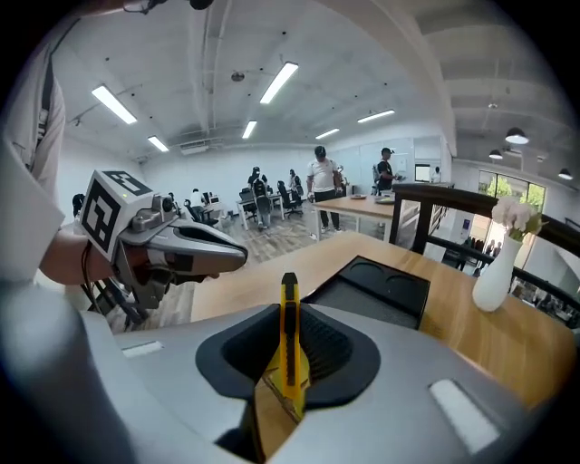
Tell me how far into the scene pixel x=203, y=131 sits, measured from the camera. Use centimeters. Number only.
352.4
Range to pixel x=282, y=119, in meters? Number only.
4.252
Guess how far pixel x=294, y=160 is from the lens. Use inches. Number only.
227.4
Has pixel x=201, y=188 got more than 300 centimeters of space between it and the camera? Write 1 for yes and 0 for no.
1
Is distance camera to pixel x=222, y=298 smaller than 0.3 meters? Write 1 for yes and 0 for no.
0
